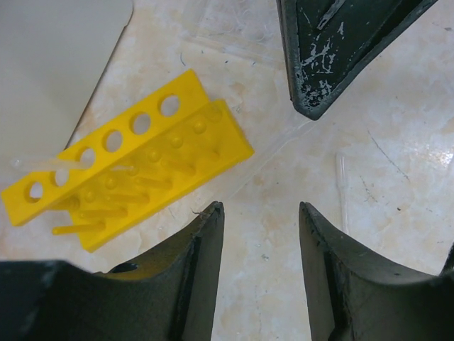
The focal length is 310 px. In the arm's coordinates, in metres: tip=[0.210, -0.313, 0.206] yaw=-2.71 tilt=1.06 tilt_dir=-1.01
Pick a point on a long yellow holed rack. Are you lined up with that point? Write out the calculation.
Long yellow holed rack: pixel (192, 145)
Where the gripper would land if lowered vertically: (301, 218)
Offset right in the image ≈ -0.120 m
Offset up in the image ≈ 0.083 m
Image right, in the arm's axes = (cos(yaw), sin(yaw)) = (cos(-2.71), sin(-2.71)) = (-0.908, -0.418)
Image up, in the arm's axes = (-sin(yaw), cos(yaw)) = (0.418, -0.908)
Move = offset right × image right + offset up × image up = -0.120 × (-0.908, -0.418) + 0.083 × (0.418, -0.908) = (0.144, -0.025) m
Target = tip + move = (0.210, -0.313) + (0.144, -0.025) = (0.354, -0.338) m
Distance to move = √(0.144² + (-0.025)²) = 0.146 m
Lined up (within 0.02 m)? 0.146 ≥ 0.02, so no
